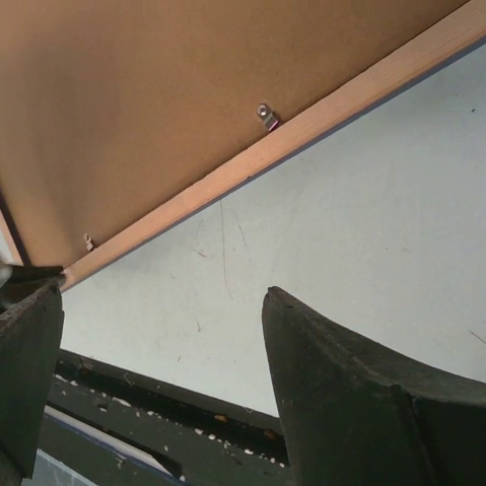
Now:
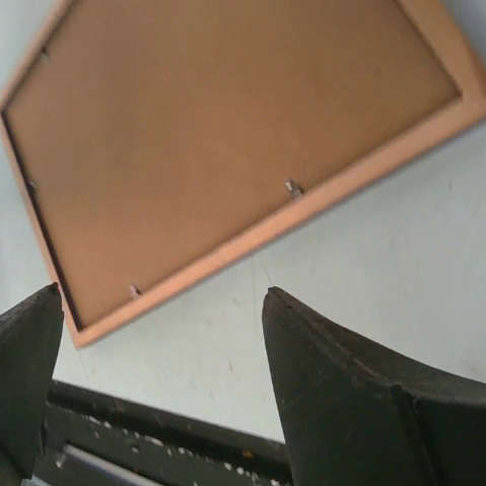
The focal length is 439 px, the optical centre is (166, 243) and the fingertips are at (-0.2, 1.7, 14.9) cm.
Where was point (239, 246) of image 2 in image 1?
[205, 190]
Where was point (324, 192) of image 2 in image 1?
[307, 120]
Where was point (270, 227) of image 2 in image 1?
[240, 166]
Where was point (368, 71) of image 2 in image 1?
out of view
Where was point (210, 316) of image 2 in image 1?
[174, 270]
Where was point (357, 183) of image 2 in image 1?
[350, 107]
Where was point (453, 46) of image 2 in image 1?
out of view
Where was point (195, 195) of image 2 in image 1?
[151, 127]
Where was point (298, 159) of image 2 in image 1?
[275, 77]
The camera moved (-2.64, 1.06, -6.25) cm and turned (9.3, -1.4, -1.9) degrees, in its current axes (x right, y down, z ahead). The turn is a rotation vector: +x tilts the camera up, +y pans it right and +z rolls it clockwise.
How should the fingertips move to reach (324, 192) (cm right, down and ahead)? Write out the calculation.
Same point in image 1: (307, 120)
Lens distortion: small
Corrected for the turn = (307, 120) rotated by (-9.3, 1.4, 1.9) degrees = (317, 198)
Shift in x = 317 - 324 = -7 px, too small to triangulate
Depth: about 30.1 cm
Right of the camera = (x - centre x) * depth / focal length = (324 - 166) * 30.1 / 439 = 10.8 cm
Down from the camera = (y - centre y) * depth / focal length = (192 - 243) * 30.1 / 439 = -3.5 cm
Offset = (right, down, depth) - fingertips = (10.8, -3.5, 30.1) - (-0.2, 1.7, 14.9) = (11.0, -5.2, 15.2) cm
If I closed now, would that point be between the fingertips? no
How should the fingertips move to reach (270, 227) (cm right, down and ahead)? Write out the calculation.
Same point in image 1: (240, 166)
Lens distortion: small
Corrected for the turn = (240, 166) rotated by (-9.3, 1.4, 1.9) degrees = (251, 240)
Shift in x = 251 - 270 = -19 px
Pixels from centre = 251 - 166 = 85 px
Depth = (focal length * move right - pixels from centre * move ahead) / shift = (439 * (-2.64) - 85 * (-6.25)) / (-19) = (-1158.96 - (-531.25)) / (-19) = -627.71 / (-19) = 33.0 cm
Right of the camera = (x - centre x) * depth / focal length = (270 - 166) * 33.0 / 439 = 7.8 cm
Down from the camera = (y - centre y) * depth / focal length = (227 - 243) * 33.0 / 439 = -1.2 cm
Offset = (right, down, depth) - fingertips = (7.8, -1.2, 33.0) - (-0.2, 1.7, 14.9) = (8.0, -2.9, 18.1) cm
If I closed now, would that point be between the fingertips? no
